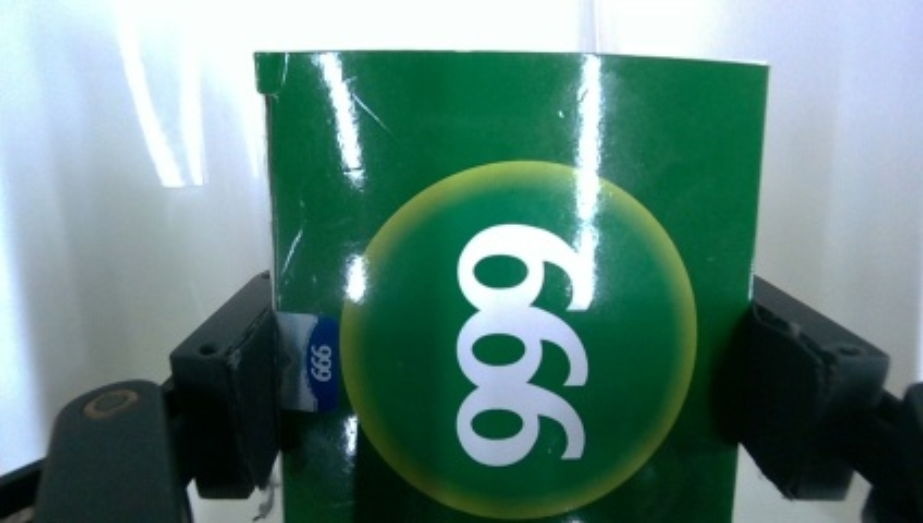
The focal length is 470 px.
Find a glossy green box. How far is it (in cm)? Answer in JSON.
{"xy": [514, 190], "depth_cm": 7.2}
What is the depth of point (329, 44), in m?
0.189
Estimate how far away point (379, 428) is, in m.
0.077
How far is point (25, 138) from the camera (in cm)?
17.2
